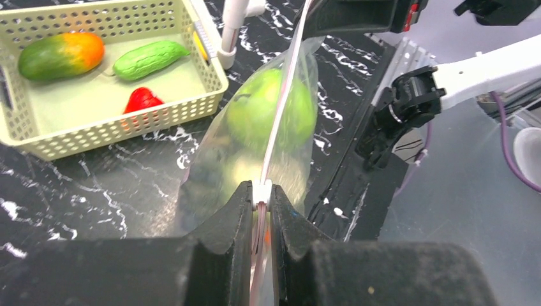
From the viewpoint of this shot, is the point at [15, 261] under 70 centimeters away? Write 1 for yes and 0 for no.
1

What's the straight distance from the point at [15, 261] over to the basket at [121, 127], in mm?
214 millimeters

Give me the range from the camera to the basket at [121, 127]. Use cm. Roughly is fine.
40 centimeters

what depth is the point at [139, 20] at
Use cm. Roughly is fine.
47 centimeters

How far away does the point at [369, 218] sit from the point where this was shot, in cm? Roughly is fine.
50 centimeters

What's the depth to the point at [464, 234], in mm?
544 millimeters

